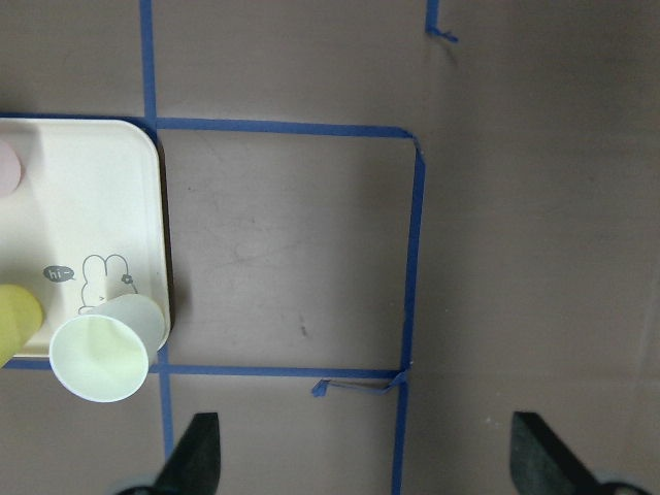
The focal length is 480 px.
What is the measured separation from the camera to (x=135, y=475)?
504 mm

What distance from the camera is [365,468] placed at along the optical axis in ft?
1.668

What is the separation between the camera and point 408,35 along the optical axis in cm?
40.6

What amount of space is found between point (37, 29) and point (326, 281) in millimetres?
328

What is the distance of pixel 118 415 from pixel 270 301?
0.200m

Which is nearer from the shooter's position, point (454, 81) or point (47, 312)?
point (454, 81)

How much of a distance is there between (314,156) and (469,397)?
0.951 ft

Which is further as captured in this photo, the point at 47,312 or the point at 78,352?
the point at 47,312

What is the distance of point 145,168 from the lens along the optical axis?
0.425 metres

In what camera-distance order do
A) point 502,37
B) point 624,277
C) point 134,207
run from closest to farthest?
point 502,37
point 134,207
point 624,277

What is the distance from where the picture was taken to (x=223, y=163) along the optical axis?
42.8 centimetres

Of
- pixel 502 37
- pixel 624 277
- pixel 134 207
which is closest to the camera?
pixel 502 37

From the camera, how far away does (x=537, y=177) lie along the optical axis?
17.21 inches

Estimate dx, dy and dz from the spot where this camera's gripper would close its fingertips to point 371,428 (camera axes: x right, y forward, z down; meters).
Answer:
(0.028, 0.336, 0.128)

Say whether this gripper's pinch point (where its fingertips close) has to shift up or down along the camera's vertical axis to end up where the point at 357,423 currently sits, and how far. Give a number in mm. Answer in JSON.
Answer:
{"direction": "down", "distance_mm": 122}

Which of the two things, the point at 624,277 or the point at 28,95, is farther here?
the point at 624,277

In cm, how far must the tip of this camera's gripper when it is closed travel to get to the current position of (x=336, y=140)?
30.7

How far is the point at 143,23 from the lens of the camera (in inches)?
15.72

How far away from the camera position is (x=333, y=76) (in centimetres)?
41.2

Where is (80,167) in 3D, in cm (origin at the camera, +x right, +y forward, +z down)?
(-22.4, 42.5, -7.3)

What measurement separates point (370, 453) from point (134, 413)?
0.811 ft

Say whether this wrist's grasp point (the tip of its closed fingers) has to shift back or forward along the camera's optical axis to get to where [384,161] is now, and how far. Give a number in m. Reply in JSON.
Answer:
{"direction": "forward", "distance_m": 0.270}

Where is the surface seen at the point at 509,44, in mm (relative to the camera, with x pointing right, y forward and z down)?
(152, 409, -175)

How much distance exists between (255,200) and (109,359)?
0.196 m

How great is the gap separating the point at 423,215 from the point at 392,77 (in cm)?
12.5

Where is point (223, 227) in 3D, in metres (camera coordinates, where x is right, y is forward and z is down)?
(-0.101, 0.442, -0.020)

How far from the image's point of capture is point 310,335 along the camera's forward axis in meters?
0.470
